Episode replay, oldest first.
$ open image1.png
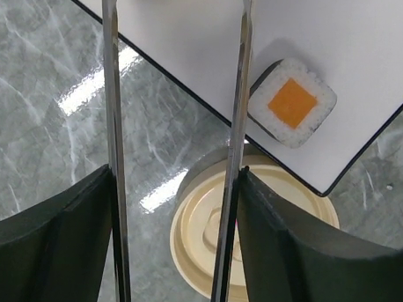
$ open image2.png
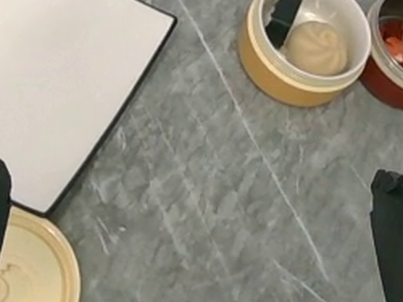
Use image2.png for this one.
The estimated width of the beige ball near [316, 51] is 0.06 m.
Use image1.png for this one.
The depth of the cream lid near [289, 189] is 0.23 m.
